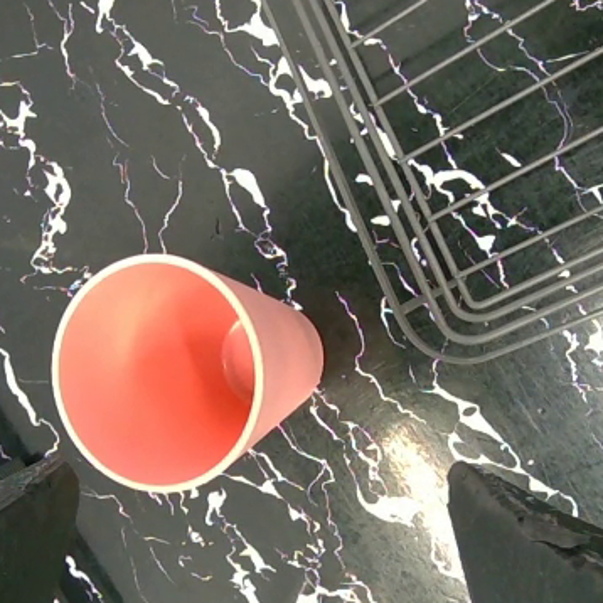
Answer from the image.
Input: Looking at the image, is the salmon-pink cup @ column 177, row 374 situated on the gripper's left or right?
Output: left
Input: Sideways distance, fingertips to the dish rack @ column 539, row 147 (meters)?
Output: 0.125 right
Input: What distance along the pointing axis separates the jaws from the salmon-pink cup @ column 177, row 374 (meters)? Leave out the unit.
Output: 0.136
